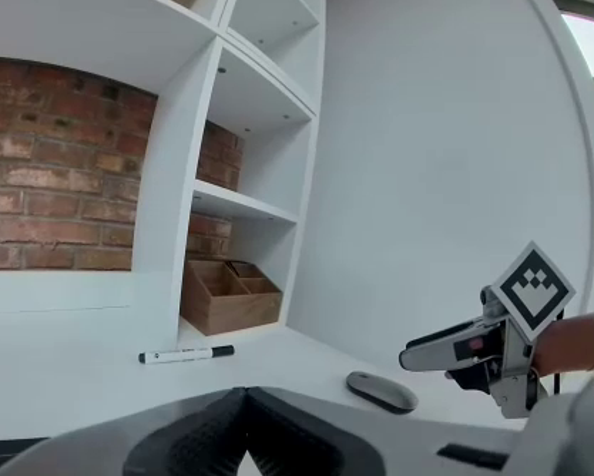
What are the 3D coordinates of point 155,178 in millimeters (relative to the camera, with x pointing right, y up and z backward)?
(-237, 114, -326)

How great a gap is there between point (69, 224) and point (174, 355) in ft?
1.300

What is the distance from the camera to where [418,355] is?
20.6 cm

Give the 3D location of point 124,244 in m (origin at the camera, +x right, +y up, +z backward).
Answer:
(-0.416, 0.001, -0.422)

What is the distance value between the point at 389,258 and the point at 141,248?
69.5 cm

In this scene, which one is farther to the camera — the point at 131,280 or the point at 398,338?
the point at 398,338

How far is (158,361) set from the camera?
0.211 metres

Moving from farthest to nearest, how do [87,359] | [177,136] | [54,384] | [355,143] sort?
[355,143]
[177,136]
[87,359]
[54,384]

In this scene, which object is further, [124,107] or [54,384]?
[124,107]

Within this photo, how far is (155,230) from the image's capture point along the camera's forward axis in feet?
0.992

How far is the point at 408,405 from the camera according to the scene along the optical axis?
0.237 meters

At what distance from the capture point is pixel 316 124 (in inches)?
20.31

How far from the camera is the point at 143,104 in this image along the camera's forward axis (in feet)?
1.420

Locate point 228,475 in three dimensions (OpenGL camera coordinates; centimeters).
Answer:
(-2.4, -10.5, -5.7)

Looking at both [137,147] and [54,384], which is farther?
[137,147]

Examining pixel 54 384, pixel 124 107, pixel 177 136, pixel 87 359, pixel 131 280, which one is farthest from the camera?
pixel 124 107

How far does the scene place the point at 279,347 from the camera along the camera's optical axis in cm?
36.8

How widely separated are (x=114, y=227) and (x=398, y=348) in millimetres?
885

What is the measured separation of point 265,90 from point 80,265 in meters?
0.554

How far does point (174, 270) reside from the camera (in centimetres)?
25.5

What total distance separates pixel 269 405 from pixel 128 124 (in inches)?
24.67

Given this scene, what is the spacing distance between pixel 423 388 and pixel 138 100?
88.6cm

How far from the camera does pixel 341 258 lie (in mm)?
786
